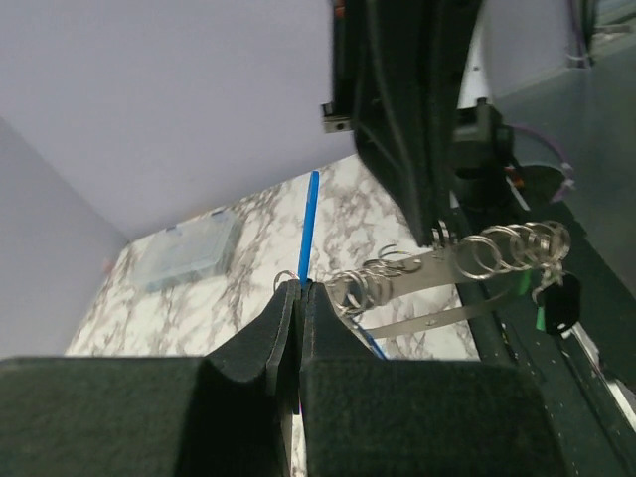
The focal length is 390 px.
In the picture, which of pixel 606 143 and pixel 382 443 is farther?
pixel 606 143

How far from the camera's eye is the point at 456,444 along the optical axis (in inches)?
1.15

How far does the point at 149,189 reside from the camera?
0.88m

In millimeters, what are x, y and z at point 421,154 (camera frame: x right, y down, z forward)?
(49, -43, 189)

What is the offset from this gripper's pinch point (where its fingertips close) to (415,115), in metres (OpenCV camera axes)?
(0.052, -0.079, 0.035)

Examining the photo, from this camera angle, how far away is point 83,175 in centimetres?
85.6

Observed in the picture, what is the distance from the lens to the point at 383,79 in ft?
0.58

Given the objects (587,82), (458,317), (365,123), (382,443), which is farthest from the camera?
(587,82)

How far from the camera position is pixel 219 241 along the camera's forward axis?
2.302 feet

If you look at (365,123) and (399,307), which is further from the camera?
(399,307)

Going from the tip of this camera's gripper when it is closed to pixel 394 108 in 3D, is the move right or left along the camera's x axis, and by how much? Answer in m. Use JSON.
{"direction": "right", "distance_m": 0.041}

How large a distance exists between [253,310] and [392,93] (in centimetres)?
46.6

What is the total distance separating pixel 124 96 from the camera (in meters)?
0.74

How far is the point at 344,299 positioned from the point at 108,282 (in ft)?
2.64

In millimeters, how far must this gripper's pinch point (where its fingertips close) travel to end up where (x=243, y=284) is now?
511

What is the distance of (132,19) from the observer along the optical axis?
654 mm

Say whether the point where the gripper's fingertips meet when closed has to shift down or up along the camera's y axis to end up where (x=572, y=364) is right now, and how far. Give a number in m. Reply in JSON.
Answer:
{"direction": "down", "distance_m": 0.093}

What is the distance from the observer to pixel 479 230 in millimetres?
507

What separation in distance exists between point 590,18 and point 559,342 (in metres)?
0.56

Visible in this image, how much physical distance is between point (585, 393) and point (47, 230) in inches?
36.30

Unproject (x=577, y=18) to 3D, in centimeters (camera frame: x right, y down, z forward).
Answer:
(41.5, -36.4, 62.3)

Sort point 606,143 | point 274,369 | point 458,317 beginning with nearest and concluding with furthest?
point 274,369 → point 458,317 → point 606,143

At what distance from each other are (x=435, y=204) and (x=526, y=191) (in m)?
0.40

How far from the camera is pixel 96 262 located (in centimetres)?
87.5

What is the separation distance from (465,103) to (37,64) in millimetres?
749

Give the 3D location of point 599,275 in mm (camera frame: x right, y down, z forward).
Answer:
(288, 34, 398)

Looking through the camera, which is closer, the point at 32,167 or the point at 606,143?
the point at 606,143
